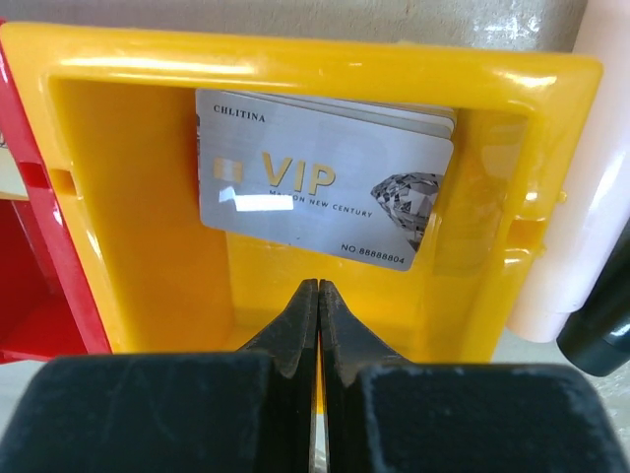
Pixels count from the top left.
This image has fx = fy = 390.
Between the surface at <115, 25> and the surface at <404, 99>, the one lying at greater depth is the surface at <115, 25>.
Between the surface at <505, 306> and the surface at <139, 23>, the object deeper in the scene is the surface at <139, 23>.
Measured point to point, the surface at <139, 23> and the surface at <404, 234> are 13.2 cm apart.
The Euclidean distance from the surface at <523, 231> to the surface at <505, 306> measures 2.2 cm.
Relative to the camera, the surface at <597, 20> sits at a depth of 10.8 cm.
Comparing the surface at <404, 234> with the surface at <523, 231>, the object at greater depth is the surface at <404, 234>.
